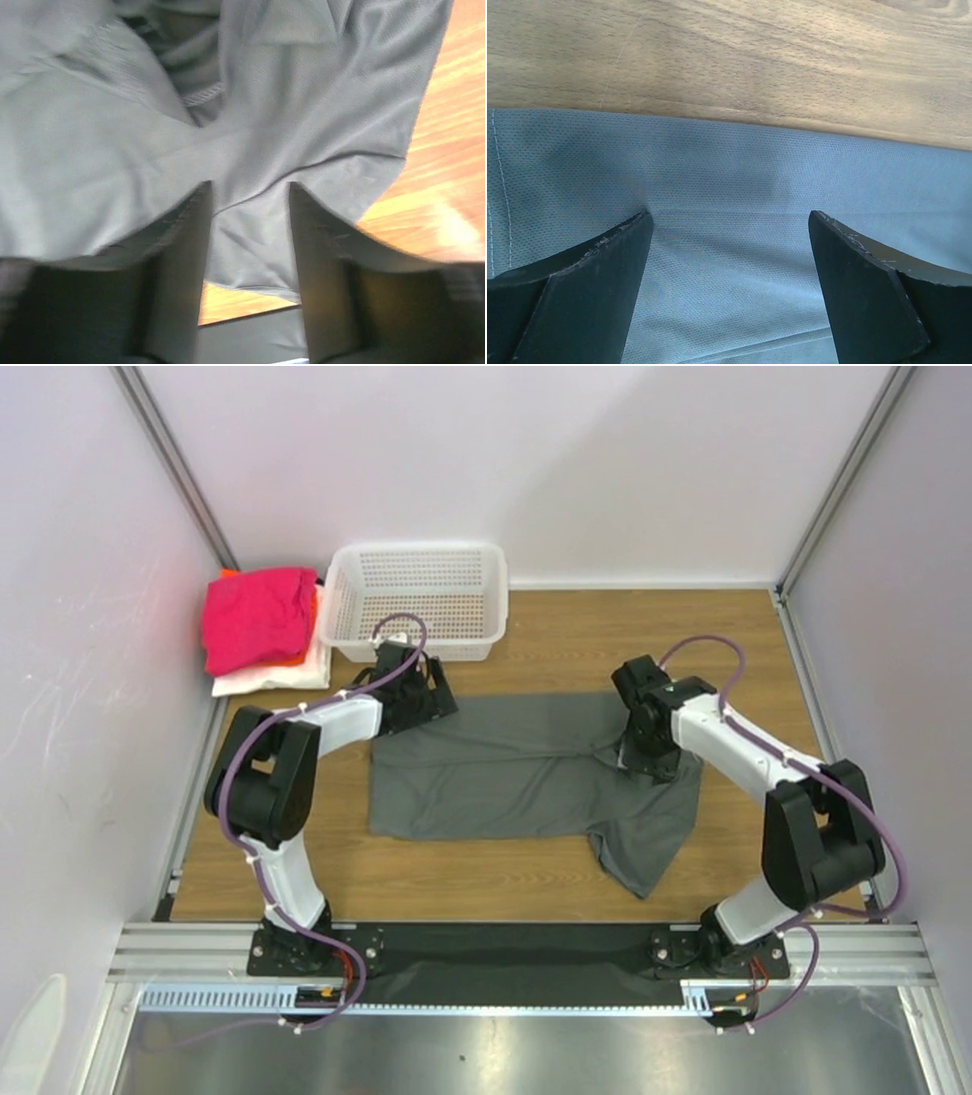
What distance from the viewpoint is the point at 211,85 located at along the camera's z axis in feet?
0.59

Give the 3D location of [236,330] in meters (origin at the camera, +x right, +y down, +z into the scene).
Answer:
(-0.007, 0.159, 0.335)

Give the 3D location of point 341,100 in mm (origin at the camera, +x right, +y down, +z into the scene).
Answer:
(62, -51, 193)

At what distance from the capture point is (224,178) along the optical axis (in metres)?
0.22

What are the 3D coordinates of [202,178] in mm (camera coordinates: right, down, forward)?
(-28, -4, 220)

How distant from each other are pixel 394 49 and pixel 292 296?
0.23 metres

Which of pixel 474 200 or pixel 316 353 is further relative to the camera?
pixel 474 200

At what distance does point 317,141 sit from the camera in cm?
20.7

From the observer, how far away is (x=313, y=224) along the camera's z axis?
0.10 meters

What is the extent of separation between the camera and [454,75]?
0.644 feet

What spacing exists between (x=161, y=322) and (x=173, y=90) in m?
0.14

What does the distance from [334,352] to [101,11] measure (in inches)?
6.98

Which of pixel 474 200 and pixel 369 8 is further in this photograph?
pixel 474 200

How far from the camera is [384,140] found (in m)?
0.21

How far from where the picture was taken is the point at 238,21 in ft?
0.53

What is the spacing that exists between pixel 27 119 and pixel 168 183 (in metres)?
0.10

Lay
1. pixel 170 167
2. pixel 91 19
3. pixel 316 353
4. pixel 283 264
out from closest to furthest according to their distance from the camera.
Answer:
pixel 316 353 < pixel 91 19 < pixel 170 167 < pixel 283 264

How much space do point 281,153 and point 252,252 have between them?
103mm

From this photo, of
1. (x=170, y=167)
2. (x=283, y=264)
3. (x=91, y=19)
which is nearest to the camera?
(x=91, y=19)

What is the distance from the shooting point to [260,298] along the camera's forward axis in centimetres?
31.6

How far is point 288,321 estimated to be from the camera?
327 millimetres

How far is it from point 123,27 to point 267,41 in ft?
0.25

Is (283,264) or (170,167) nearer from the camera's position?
(170,167)
